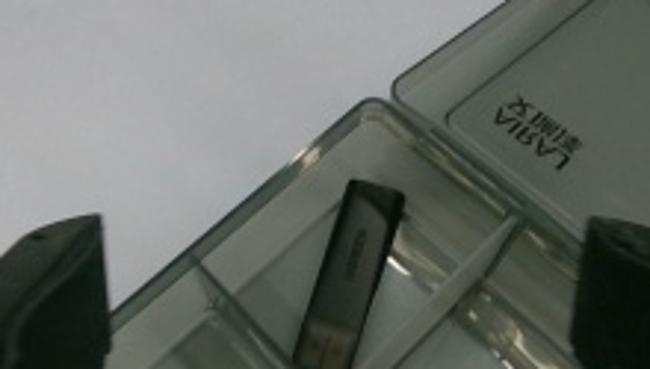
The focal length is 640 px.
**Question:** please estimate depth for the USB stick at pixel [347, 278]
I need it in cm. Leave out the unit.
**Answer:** 18.4

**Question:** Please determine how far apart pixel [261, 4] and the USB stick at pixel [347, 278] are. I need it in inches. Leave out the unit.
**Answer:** 4.6

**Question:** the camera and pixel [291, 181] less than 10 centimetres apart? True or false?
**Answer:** false

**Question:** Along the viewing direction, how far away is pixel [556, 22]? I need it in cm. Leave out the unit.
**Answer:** 21.8

